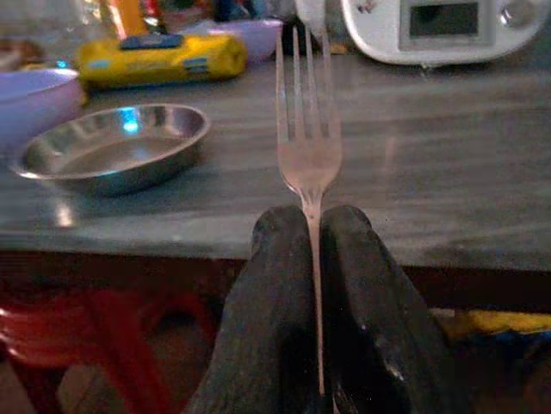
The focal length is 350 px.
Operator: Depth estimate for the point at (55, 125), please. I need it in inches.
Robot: 13.9 inches
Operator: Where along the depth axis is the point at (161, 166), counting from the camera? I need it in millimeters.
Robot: 276 millimeters
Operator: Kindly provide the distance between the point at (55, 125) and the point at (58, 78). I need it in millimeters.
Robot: 73 millimeters
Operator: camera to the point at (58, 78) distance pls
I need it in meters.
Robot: 0.390 meters
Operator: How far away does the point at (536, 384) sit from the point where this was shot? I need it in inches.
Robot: 33.3 inches
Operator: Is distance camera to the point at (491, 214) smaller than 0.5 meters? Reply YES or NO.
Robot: YES
